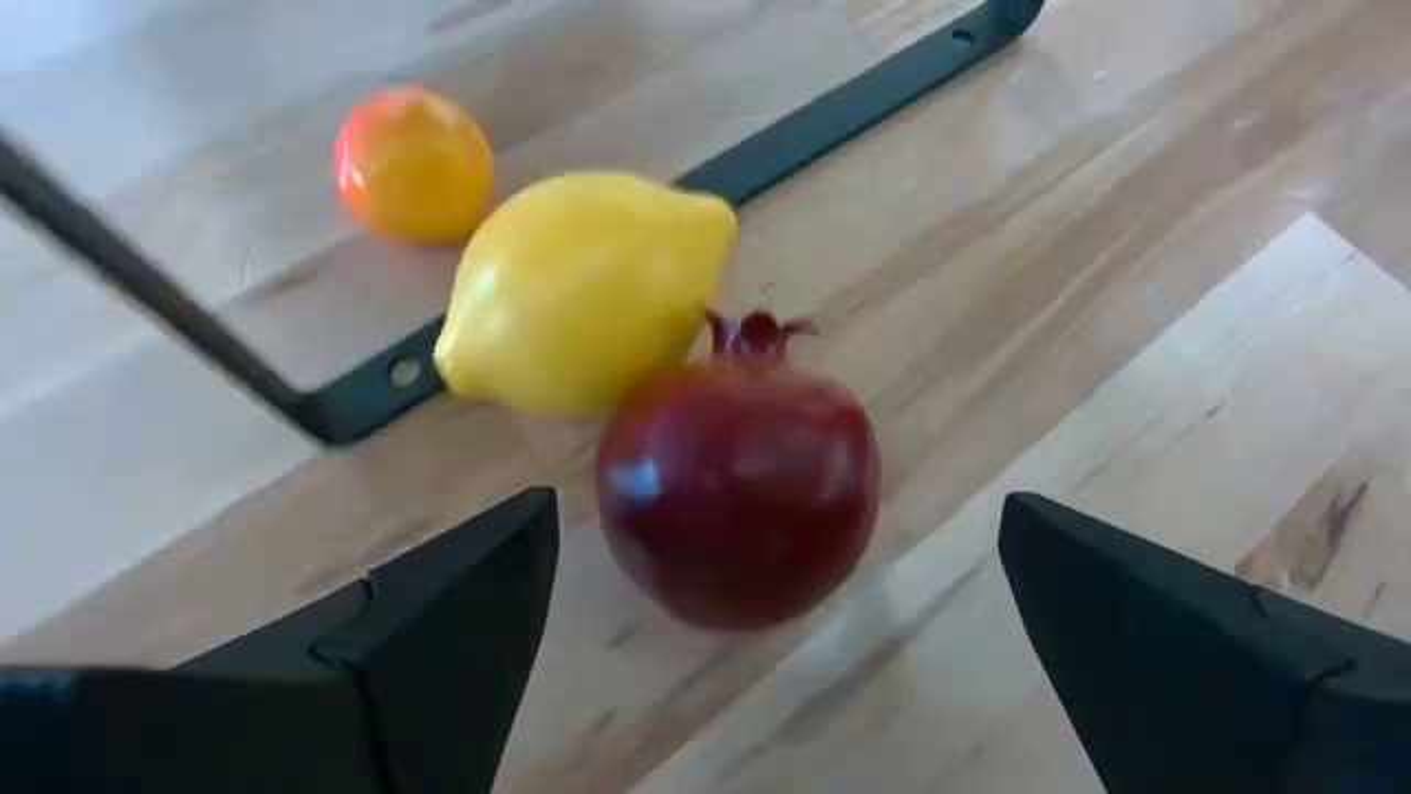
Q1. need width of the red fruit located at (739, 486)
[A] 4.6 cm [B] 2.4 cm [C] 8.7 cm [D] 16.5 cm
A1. A

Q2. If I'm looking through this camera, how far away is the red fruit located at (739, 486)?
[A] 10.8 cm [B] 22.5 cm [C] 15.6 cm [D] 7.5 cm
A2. A

